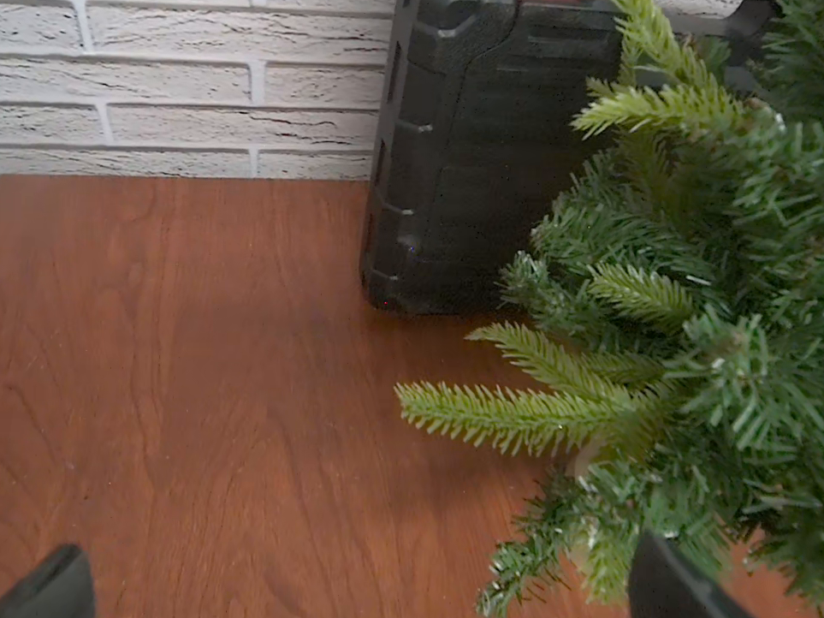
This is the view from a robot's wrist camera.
- Alignment to the black case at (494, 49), two components please: lateral and vertical.
Options: 7.0 centimetres to the right, 2.9 centimetres down | 7.0 centimetres to the right, 2.9 centimetres up | 7.0 centimetres to the left, 2.9 centimetres down | 7.0 centimetres to the left, 2.9 centimetres up
- 7.0 centimetres to the right, 2.9 centimetres up
- What is the projected distance from the fingertips to the tree along the approach direction?
Options: 5.7 centimetres | 11.8 centimetres
- 11.8 centimetres
- Relative to the gripper, how far over to the left or right is the tree?
Options: 16.3 centimetres to the right | 16.3 centimetres to the left
- 16.3 centimetres to the right
- How far in front of the tool tip does the black case sit along the gripper's pointing direction, ignoring sideways offset?
Options: 53.6 centimetres | 25.9 centimetres
- 25.9 centimetres
